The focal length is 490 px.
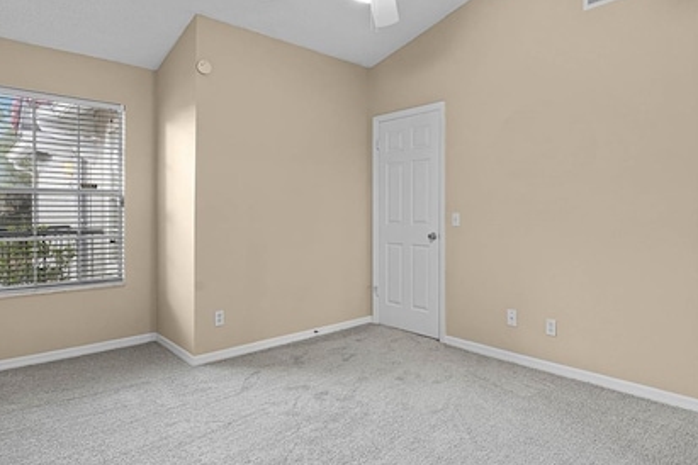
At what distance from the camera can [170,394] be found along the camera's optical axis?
3304 millimetres

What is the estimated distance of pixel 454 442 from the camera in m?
2.55

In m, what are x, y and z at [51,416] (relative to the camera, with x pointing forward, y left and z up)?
(2.99, 1.71, -1.06)

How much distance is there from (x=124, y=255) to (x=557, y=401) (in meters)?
3.63

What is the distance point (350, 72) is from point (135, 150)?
2.13 meters

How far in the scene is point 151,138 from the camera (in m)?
4.47

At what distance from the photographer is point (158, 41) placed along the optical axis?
158 inches

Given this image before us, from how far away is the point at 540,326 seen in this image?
11.5 ft

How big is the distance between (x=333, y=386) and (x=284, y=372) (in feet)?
1.52

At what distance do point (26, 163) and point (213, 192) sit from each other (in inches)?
56.5

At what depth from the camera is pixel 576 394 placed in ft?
10.0

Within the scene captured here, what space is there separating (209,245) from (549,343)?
2666mm

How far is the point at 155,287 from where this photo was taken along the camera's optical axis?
14.9 ft

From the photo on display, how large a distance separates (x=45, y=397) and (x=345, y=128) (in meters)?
3.18

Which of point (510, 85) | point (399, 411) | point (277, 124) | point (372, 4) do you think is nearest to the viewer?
point (372, 4)

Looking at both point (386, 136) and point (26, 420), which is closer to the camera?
point (26, 420)

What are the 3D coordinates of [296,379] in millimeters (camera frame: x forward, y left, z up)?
(3503, 358, -1024)

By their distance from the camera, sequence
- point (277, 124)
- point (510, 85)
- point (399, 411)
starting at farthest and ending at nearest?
point (277, 124)
point (510, 85)
point (399, 411)

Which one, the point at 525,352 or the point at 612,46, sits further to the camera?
the point at 525,352

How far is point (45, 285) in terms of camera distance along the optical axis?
405 cm

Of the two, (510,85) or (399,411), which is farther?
(510,85)

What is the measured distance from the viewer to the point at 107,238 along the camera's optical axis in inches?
171

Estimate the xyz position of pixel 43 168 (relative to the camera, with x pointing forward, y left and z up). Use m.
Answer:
(3.98, 2.40, 0.52)
